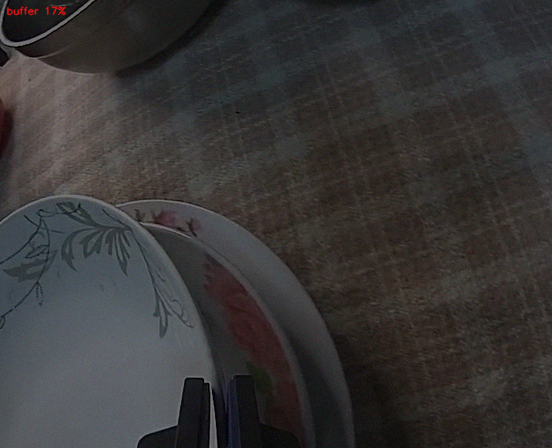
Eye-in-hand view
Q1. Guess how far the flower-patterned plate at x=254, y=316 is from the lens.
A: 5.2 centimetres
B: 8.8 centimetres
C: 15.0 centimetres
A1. C

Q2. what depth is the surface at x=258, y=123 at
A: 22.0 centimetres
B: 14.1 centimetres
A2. A

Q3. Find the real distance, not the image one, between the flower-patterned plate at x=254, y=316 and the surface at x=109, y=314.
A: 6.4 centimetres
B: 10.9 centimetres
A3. A

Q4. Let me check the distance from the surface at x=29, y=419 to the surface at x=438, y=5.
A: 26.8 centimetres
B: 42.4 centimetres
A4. A

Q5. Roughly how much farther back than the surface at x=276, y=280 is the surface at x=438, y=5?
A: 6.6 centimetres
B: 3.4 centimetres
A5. B

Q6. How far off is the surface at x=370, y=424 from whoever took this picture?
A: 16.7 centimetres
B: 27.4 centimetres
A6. A

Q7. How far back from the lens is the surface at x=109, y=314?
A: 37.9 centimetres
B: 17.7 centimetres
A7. B

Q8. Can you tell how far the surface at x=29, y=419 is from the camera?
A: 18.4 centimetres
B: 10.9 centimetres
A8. A

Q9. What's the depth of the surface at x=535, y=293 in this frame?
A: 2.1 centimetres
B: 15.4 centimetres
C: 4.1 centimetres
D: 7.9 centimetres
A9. B

